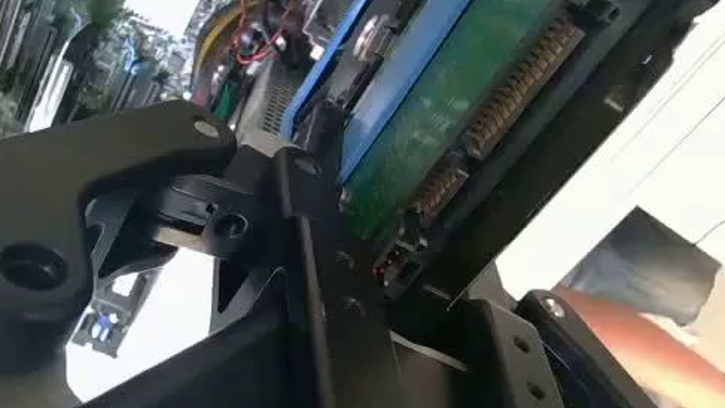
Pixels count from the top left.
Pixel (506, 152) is 34.6 centimeters above the table.
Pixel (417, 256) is 34.7 centimeters above the table.
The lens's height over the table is 43.1 centimeters.
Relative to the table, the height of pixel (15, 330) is 38.6 centimeters.
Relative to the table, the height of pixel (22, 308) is 38.5 centimeters.
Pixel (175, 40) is 0.0 centimeters above the table.
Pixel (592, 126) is 35.0 centimeters above the table.
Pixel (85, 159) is 35.5 centimeters above the table.
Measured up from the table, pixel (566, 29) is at 34.1 centimeters.
